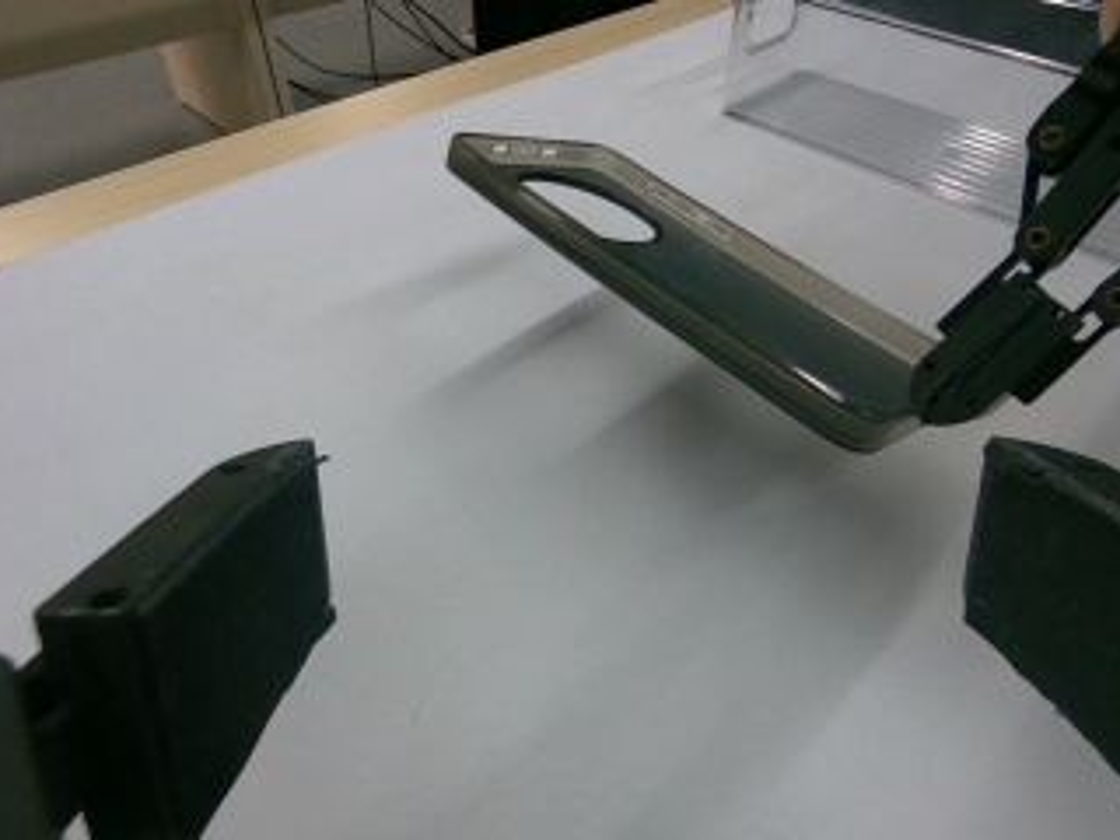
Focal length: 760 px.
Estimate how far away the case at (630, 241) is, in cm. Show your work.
Actual size ≈ 15.9 cm
Endpoints: (453, 137), (914, 409)
Apparent size = √((914 − 453)² + (409 − 137)²) = 535 px
Depth = focal length × actual size ÷ apparent size = 760 × 15.9 ÷ 535 = 22.6 cm
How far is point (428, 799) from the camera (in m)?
0.18
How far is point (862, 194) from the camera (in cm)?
38.7
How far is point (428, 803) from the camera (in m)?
0.18
